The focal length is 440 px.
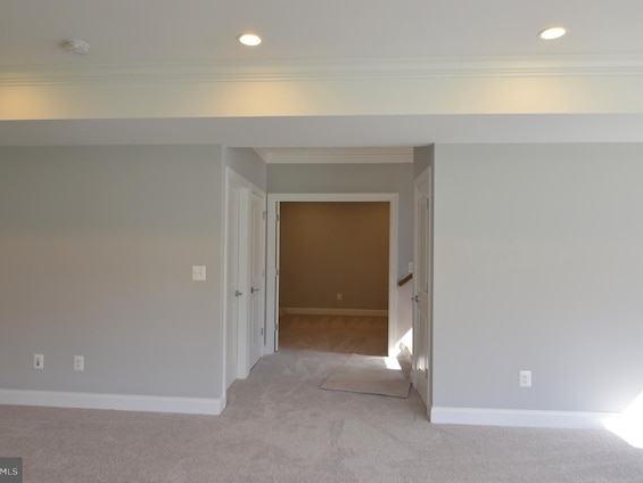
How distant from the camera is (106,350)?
137 inches

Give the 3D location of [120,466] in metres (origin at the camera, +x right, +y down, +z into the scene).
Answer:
(-1.21, 1.35, 2.60)

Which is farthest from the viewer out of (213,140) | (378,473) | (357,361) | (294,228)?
(294,228)

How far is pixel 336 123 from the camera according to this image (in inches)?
111

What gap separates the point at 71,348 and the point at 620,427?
4252 millimetres

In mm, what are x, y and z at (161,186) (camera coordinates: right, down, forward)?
(-1278, -439, 3455)

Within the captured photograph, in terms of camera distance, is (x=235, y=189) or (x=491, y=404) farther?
(x=235, y=189)

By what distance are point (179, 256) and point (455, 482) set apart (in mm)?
2453

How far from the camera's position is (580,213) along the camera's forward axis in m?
3.30

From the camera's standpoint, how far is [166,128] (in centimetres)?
295

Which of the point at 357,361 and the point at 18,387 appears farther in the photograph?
the point at 357,361

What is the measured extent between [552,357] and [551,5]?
242 centimetres

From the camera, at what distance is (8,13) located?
2057mm

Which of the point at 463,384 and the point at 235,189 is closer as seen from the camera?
the point at 463,384

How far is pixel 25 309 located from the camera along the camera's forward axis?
3530 millimetres

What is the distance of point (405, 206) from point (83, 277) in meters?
3.45

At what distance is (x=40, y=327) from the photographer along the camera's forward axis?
11.6 ft

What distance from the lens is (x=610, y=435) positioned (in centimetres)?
317

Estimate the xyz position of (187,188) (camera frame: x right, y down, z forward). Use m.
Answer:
(-1.06, -0.42, 3.44)

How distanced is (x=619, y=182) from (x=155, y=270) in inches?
141

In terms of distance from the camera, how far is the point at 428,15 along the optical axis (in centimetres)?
211

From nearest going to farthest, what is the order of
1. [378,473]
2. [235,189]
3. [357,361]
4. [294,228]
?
[378,473] < [235,189] < [357,361] < [294,228]

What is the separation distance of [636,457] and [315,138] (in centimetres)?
299
